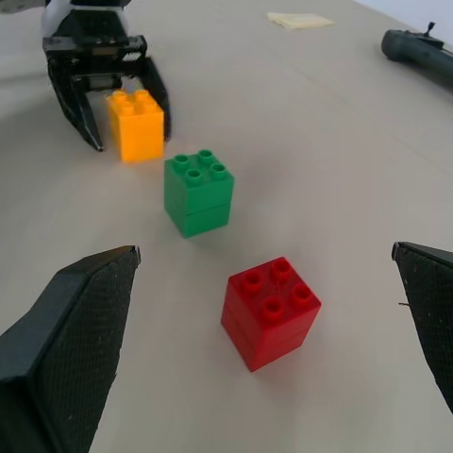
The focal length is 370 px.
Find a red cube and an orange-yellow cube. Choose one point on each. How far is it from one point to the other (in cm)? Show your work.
Red cube: pixel (270, 307), depth ≈ 16.1 cm
Orange-yellow cube: pixel (136, 115), depth ≈ 24.9 cm
Difference across the image ≈ 13.9 cm
Depth difference = 24.9 - 16.1 = 8.8 cm
Distance = sqrt(difference across the image^2 + depth difference^2) = sqrt(13.9^2 + 8.8^2) = 16.5 cm
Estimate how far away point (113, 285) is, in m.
0.084
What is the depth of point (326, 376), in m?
0.177
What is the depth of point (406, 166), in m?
0.329
